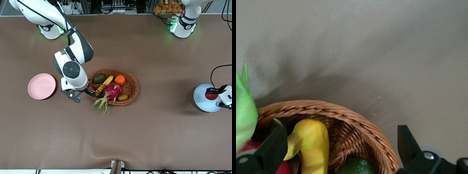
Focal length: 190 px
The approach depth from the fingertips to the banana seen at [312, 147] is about 4.2cm.
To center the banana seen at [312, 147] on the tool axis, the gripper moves 3.7cm left and 4.3cm down.
